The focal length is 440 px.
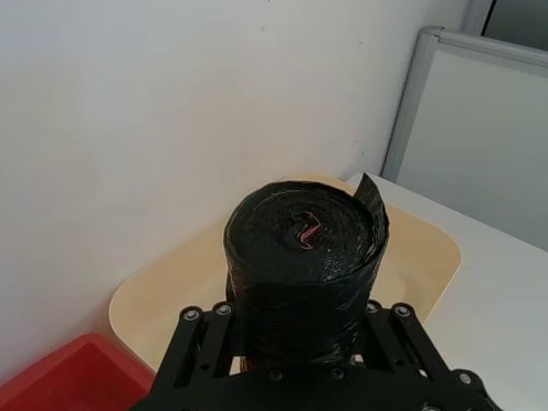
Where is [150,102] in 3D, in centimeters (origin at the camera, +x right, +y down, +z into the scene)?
(-10.0, -8.3, 36.2)

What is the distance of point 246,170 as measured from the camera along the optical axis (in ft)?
1.68

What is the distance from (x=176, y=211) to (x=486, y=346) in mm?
378

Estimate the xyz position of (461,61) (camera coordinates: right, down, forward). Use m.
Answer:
(0.314, -0.241, 0.732)

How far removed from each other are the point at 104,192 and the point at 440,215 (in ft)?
1.71

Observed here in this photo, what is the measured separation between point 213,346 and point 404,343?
0.06 metres

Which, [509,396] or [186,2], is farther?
[509,396]

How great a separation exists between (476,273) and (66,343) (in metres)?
0.50

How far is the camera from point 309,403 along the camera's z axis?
0.332ft

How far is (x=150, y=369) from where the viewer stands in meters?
0.35

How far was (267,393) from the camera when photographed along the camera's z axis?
0.10 m

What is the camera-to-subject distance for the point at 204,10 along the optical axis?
371 millimetres

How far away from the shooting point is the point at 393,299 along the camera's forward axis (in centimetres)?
52.7

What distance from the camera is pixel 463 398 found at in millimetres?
101

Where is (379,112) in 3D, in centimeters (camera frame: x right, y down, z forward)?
(18.4, -16.1, 76.3)

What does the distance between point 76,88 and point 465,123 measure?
0.66 meters

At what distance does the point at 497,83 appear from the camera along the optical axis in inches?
28.05

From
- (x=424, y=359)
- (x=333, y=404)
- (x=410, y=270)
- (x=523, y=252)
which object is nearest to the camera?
(x=333, y=404)

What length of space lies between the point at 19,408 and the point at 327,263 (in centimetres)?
33.8

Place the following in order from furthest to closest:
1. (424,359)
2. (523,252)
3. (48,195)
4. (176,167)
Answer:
(523,252)
(176,167)
(48,195)
(424,359)

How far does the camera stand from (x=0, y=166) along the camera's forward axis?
28.4cm

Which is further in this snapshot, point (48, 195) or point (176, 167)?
point (176, 167)

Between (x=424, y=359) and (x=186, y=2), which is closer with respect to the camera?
(x=424, y=359)
